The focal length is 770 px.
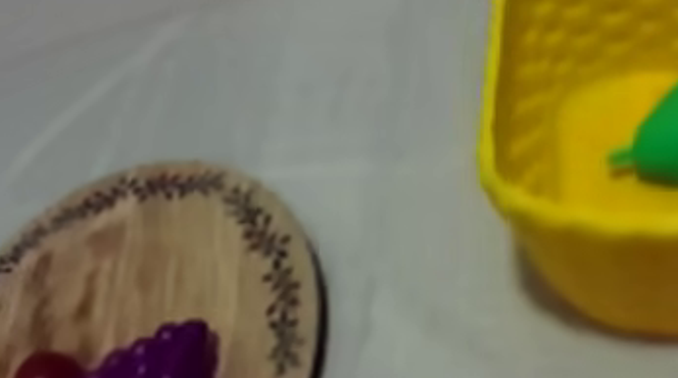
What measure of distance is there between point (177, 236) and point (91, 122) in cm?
18.8

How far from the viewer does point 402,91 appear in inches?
20.13

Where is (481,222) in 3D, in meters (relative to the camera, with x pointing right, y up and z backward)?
(0.079, -0.018, -0.418)

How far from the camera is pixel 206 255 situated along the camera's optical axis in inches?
18.05

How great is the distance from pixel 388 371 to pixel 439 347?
0.03m

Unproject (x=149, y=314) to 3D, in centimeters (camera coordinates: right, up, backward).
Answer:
(-11.6, -7.4, -44.9)

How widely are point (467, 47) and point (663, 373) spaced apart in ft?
0.91

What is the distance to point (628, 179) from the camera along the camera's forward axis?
402mm

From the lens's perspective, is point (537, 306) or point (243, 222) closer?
point (537, 306)

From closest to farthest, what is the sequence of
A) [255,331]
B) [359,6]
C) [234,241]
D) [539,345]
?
[539,345], [255,331], [234,241], [359,6]

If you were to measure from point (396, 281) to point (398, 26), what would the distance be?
0.23 metres

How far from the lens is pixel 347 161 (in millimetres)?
483

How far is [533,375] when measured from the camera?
347 millimetres

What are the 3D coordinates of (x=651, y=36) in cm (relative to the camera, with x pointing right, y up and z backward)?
(18.8, 9.6, -43.1)

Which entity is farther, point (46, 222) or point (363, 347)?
point (46, 222)

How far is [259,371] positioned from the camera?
1.268ft

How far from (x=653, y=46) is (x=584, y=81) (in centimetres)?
4.9

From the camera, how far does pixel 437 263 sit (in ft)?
1.34

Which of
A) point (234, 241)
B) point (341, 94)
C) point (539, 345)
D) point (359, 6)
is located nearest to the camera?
point (539, 345)

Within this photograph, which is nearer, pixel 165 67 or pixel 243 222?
pixel 243 222

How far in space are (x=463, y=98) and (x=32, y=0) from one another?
0.45 m

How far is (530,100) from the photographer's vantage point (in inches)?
16.11

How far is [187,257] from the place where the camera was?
18.30 inches
